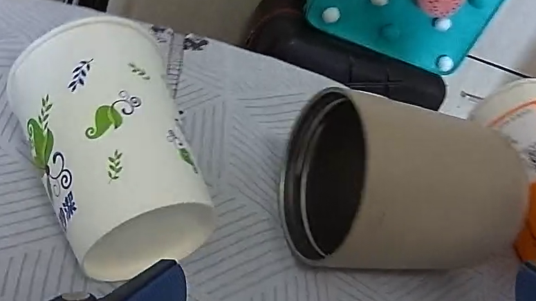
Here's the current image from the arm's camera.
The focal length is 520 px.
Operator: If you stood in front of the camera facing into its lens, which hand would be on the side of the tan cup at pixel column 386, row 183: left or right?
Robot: Left.
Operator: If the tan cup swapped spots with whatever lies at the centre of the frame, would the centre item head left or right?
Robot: Right.
